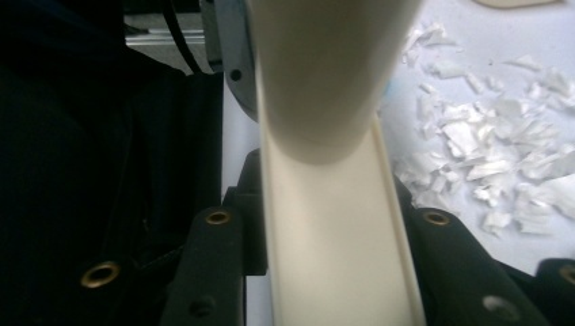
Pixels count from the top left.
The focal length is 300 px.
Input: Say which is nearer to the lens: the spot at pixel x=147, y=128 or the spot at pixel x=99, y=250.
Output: spot at pixel x=99, y=250
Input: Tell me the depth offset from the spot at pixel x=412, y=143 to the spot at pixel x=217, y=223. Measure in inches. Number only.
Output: -5.1
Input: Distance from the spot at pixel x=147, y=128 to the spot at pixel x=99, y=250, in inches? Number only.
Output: 3.5
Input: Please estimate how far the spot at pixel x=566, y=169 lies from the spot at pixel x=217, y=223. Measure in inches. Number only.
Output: 9.3
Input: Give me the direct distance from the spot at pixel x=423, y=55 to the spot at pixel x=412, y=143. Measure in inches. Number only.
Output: 3.8
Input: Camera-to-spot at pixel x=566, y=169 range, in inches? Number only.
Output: 7.7
